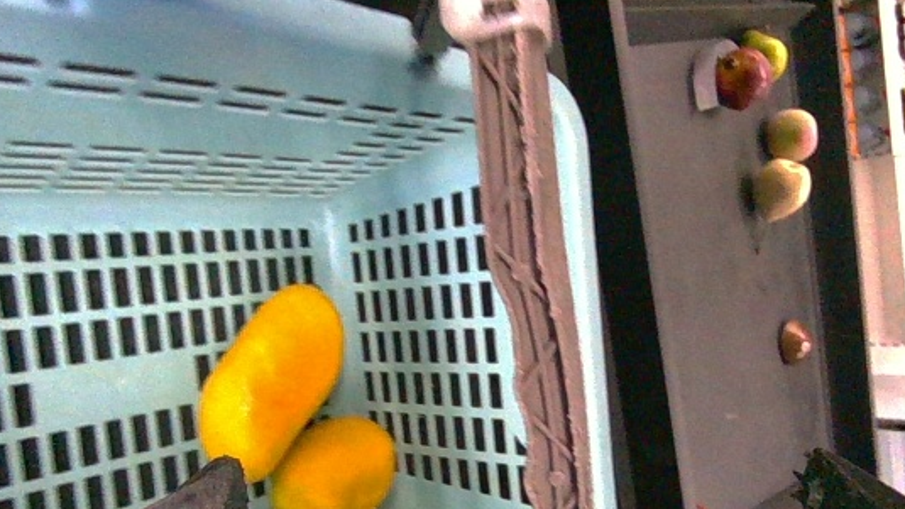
Q: how far in front of the tool tip is the basket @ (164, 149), along the approach
A: About 8.8 inches.
Q: Does the basket appear on the right-hand side relative to the gripper? (Y/N)
A: N.
